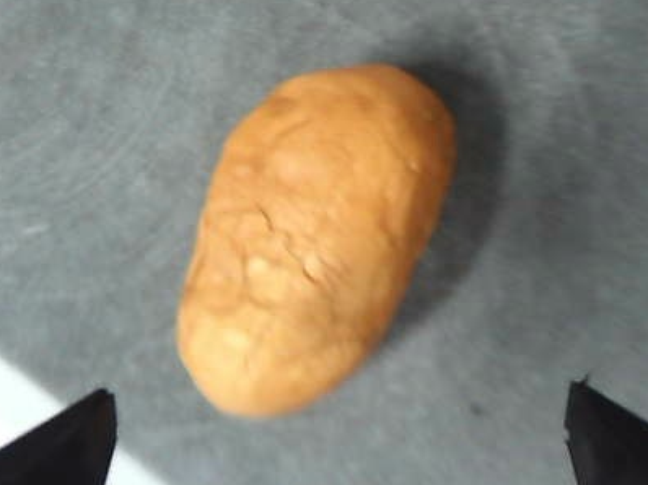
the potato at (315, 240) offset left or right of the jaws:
left 6 mm
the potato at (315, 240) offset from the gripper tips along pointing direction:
42 mm
